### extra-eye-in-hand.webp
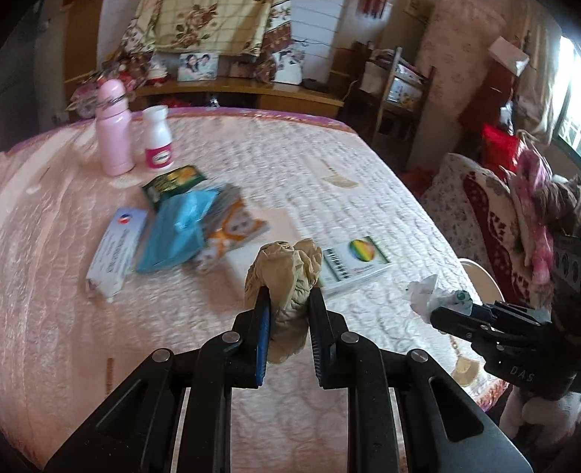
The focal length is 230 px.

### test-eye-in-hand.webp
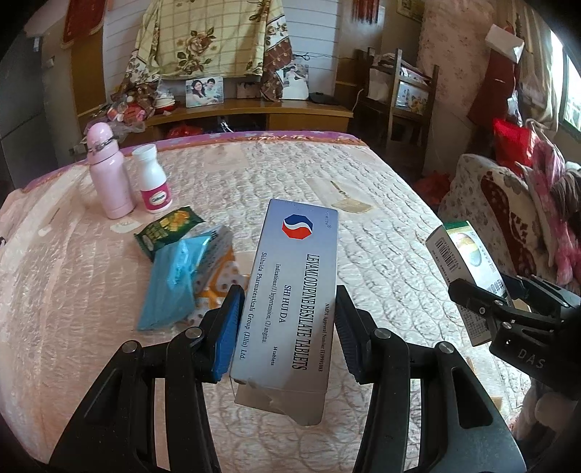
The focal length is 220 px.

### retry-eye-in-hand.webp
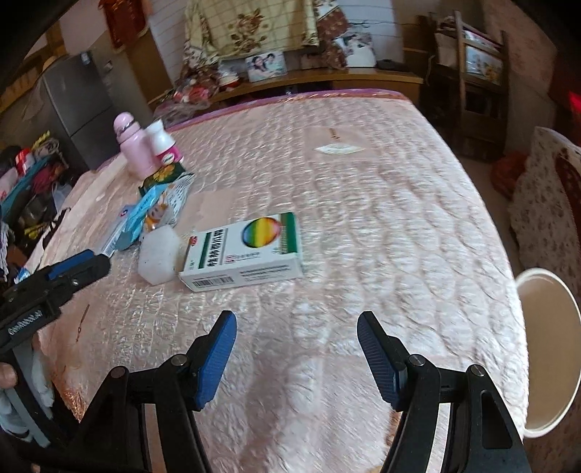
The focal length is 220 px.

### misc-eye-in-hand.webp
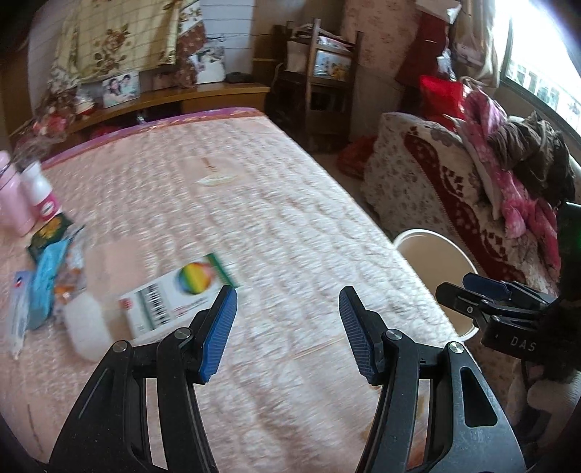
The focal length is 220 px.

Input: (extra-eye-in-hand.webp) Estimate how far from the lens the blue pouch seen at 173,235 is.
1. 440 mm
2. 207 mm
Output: 2
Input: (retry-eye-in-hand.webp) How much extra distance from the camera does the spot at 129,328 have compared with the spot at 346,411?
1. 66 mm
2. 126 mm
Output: 1
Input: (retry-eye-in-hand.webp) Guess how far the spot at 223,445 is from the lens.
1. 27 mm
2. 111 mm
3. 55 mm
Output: 2
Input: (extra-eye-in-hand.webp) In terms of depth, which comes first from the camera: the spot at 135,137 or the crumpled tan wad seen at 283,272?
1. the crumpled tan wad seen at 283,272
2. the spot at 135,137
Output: 1
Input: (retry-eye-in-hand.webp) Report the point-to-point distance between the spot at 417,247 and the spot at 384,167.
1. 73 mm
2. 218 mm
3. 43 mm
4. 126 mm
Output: 4
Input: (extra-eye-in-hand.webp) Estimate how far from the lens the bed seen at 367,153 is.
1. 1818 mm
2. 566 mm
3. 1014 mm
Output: 2
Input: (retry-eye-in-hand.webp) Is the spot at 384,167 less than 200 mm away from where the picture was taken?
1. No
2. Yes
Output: 1
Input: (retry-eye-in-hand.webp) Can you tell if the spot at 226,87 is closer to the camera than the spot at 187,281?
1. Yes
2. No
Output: 2
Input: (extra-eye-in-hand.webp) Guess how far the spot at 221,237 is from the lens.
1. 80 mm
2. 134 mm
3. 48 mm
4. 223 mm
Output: 4
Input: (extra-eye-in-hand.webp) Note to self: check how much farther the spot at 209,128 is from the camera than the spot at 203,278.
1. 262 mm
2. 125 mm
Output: 1
